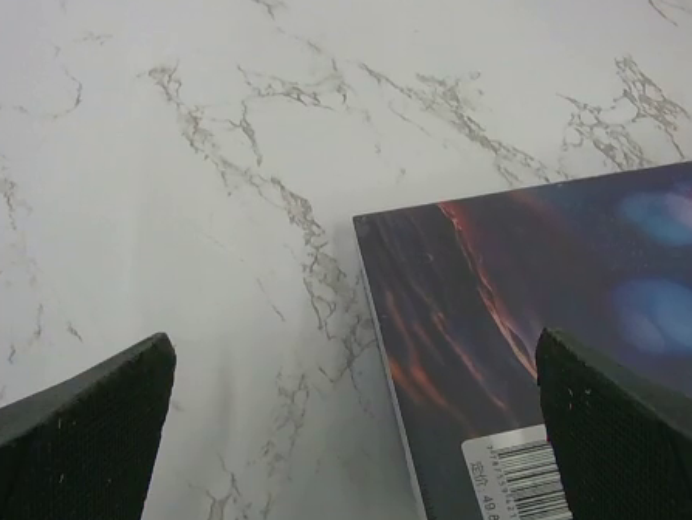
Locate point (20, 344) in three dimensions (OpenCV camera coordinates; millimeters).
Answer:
(-115, 30, 215)

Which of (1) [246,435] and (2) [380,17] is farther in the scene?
(2) [380,17]

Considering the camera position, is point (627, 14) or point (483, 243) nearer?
point (483, 243)

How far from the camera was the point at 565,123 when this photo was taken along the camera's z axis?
0.960ft

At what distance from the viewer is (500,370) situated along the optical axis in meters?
0.177

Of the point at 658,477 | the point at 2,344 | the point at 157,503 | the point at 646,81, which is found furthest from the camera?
the point at 646,81

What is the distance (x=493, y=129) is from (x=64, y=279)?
19.7 cm

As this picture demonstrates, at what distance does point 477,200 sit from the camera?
0.219 metres

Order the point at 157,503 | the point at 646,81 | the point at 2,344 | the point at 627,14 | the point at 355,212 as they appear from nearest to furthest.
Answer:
the point at 157,503, the point at 2,344, the point at 355,212, the point at 646,81, the point at 627,14

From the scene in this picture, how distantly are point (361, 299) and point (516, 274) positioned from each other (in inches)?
2.50

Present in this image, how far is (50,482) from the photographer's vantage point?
0.092 m

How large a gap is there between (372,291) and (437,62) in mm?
158

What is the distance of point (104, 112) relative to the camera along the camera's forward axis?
0.272m

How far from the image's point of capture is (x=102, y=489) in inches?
4.33

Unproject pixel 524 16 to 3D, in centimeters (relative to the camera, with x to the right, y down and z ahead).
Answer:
(9.8, -13.4, 33.1)

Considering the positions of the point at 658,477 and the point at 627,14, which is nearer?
the point at 658,477

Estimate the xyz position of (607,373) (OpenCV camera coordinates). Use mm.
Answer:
(49, 21, 111)

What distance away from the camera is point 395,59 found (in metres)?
0.305

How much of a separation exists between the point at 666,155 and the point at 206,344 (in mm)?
230

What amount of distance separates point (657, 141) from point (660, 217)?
10.5 centimetres

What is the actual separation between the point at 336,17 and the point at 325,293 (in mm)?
161

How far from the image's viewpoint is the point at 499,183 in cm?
27.0

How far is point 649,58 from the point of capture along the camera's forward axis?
32.2 centimetres
